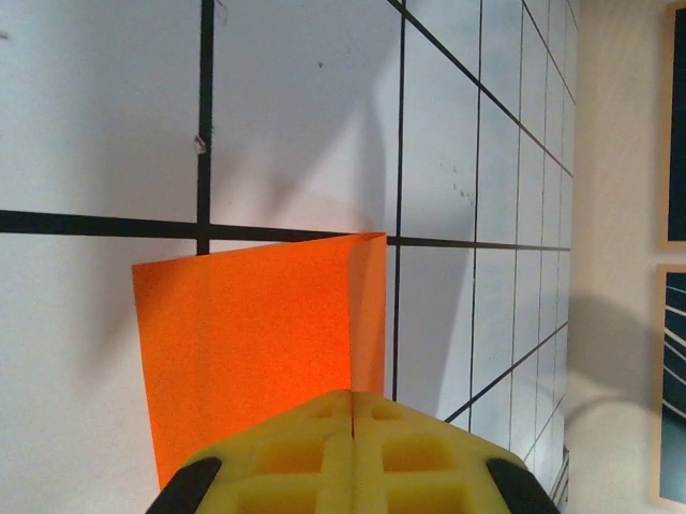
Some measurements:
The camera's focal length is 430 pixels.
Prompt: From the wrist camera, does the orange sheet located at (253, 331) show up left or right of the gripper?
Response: left

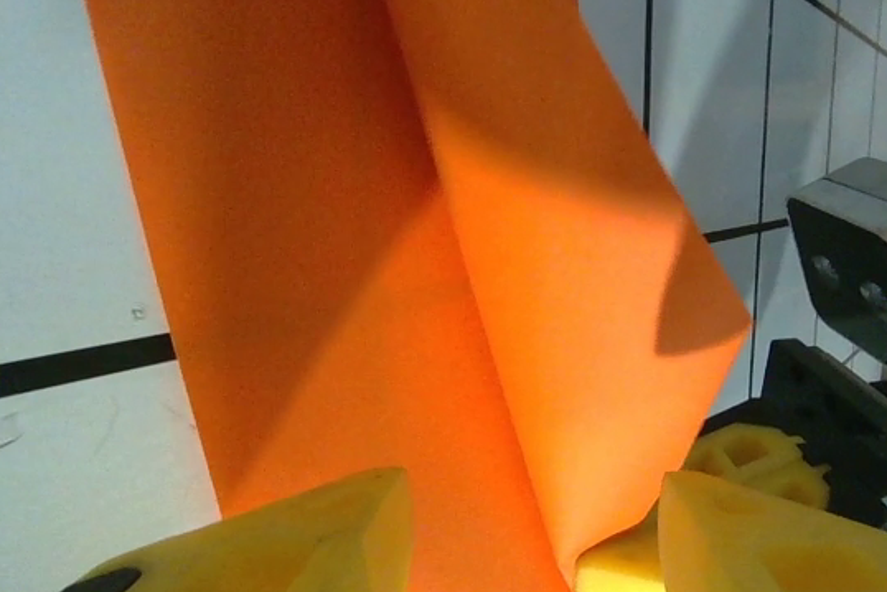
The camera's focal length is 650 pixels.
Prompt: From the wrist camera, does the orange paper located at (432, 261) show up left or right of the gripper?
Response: left

